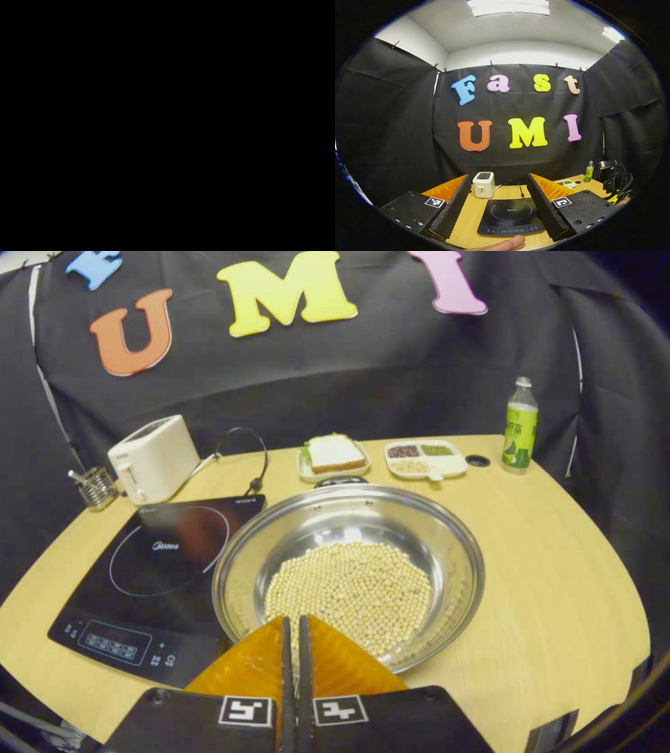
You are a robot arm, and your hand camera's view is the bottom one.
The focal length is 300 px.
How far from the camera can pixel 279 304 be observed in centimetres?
60.7

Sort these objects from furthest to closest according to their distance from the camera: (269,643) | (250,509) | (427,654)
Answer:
(250,509) > (427,654) > (269,643)

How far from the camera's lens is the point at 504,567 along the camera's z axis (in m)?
0.330

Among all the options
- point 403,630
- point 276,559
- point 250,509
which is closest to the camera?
point 403,630

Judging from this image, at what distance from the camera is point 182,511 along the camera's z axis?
1.429 ft

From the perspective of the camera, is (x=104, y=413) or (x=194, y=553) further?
(x=104, y=413)

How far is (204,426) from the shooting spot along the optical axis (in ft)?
2.579

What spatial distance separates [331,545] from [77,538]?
1.936ft

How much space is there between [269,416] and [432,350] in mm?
527

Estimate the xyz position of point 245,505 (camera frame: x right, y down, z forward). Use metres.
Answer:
(-0.138, 0.007, 0.431)

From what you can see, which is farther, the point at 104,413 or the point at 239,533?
the point at 104,413

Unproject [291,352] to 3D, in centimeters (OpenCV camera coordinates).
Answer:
(-10.3, -46.8, 69.2)

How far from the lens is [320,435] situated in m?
0.834

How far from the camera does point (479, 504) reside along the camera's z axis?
1.469 feet

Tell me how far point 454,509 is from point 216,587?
37.8cm

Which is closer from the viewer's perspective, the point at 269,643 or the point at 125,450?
the point at 269,643

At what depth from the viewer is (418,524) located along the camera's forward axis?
0.341 metres

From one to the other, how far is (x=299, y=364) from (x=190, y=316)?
1.239 feet

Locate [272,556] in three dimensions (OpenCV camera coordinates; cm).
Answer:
(-7.6, 7.6, 34.4)

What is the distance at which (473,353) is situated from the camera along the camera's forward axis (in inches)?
26.31

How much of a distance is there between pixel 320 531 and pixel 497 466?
0.431m

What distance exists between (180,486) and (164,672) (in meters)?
0.505

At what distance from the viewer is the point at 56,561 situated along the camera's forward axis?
39.5cm
